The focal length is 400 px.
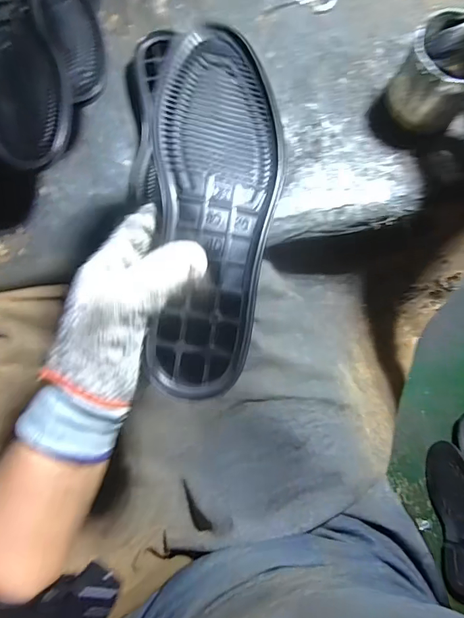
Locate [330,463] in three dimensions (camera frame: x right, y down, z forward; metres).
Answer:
(0.103, 0.161, 0.417)

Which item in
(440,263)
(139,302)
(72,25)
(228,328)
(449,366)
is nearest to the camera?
(139,302)

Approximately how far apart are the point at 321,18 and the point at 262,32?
0.268ft

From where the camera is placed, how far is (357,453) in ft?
1.44

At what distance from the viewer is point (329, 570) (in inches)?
13.68

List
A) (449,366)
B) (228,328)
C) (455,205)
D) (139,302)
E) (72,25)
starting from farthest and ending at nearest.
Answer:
(449,366) > (455,205) > (72,25) > (228,328) > (139,302)

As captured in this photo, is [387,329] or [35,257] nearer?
[35,257]

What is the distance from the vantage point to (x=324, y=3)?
1.644 ft

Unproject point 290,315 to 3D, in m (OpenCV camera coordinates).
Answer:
(0.071, 0.008, 0.480)

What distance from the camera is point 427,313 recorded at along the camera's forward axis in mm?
629

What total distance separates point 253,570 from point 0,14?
59.4cm

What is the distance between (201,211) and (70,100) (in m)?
0.22

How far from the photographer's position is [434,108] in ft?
1.40

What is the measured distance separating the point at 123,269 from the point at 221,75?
6.76 inches

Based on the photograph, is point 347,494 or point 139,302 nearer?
point 139,302

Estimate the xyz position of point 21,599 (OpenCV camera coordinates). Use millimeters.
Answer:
(-131, 182, 256)

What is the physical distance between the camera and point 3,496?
255mm

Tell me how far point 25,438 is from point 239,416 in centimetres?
25.5

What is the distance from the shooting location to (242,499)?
45.0 cm

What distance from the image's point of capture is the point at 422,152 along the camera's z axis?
466mm

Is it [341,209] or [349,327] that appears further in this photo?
[349,327]

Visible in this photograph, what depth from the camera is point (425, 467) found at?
91.1cm

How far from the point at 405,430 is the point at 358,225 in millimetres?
646
